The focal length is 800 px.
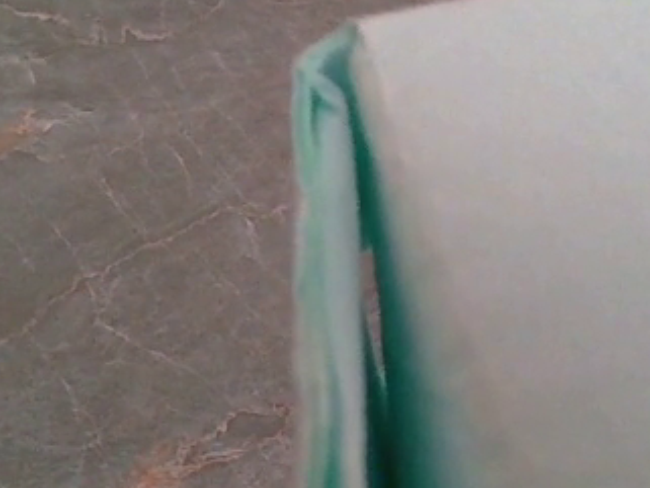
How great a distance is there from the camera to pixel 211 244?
0.23m

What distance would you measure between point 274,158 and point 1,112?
0.08 meters

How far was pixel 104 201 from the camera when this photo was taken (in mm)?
228

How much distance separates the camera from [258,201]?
0.25m

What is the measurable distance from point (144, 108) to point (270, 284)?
65 millimetres

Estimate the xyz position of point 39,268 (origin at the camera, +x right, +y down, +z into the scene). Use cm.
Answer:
(-7.1, 0.7, 21.2)

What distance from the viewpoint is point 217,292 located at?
0.23m

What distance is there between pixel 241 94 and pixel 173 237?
0.200 feet

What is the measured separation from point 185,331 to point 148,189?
0.04m

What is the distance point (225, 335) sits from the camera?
0.22 m

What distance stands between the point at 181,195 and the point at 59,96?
43 mm

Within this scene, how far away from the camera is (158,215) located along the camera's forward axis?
0.23 metres

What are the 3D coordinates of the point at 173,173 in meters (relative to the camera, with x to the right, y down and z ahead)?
(-0.043, -0.020, 0.242)

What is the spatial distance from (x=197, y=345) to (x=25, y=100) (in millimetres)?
83

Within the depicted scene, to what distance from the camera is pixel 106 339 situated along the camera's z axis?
0.21 meters

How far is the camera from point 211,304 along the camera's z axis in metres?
0.23

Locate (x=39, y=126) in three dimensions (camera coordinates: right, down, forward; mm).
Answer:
(-77, -32, 231)

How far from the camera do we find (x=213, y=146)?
0.25m
